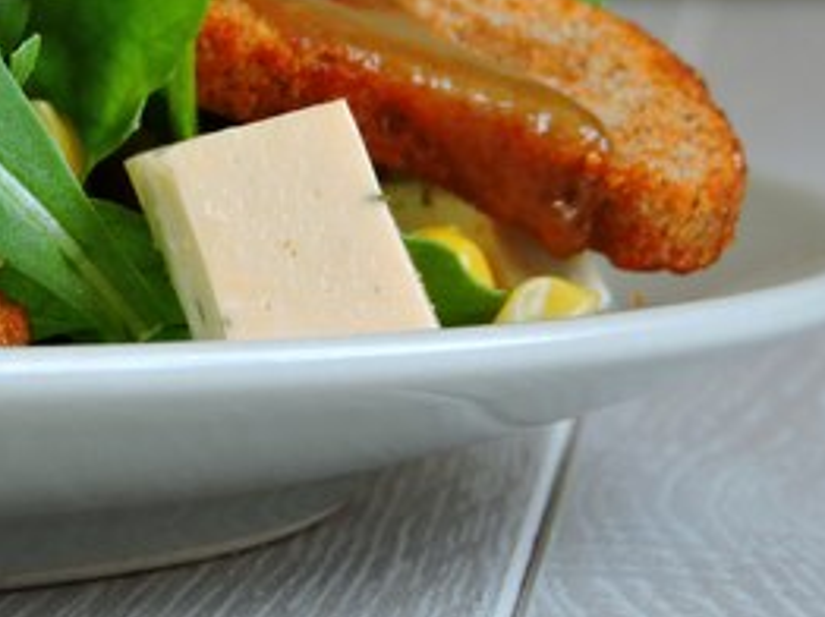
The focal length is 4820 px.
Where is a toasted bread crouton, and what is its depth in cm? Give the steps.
Location: (502, 108)
Opposite edges: (212, 7), (741, 190)
Apparent size = √((741 - 212)² + (190 - 7)²) = 560 px
Actual size ≈ 4.3 cm
Distance from the camera = focal length · actual size / apparent size = 4820 · 4.3 / 560 = 37.0 cm
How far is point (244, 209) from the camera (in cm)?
34.4
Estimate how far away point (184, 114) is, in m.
0.369
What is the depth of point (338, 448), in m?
0.320
